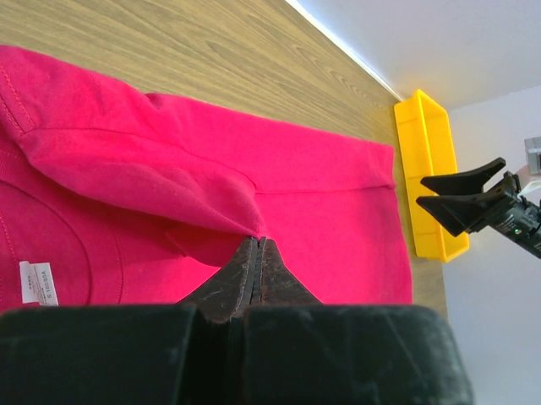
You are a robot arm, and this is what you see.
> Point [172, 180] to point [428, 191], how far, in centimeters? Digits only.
59.5
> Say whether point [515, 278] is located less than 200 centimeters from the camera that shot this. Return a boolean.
true
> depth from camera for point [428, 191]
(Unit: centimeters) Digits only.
68.8
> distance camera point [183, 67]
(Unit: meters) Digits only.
0.314
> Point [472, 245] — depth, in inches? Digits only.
33.4
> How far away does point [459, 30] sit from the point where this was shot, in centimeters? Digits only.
58.7
